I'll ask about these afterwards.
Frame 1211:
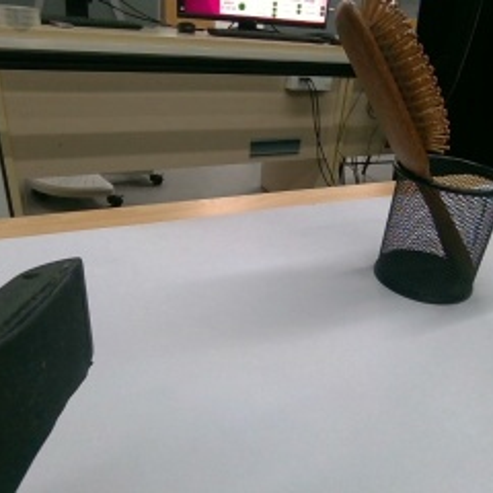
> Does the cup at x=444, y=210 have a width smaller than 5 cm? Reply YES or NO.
NO
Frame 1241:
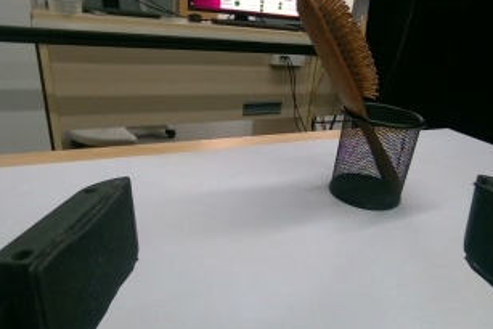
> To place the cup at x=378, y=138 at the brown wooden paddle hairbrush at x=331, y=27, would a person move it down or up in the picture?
Up
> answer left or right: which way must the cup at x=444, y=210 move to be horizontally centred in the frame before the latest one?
Left
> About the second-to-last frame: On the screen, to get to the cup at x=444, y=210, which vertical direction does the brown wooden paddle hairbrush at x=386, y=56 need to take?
Down
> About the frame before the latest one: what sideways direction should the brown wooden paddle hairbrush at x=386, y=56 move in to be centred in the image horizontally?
Left
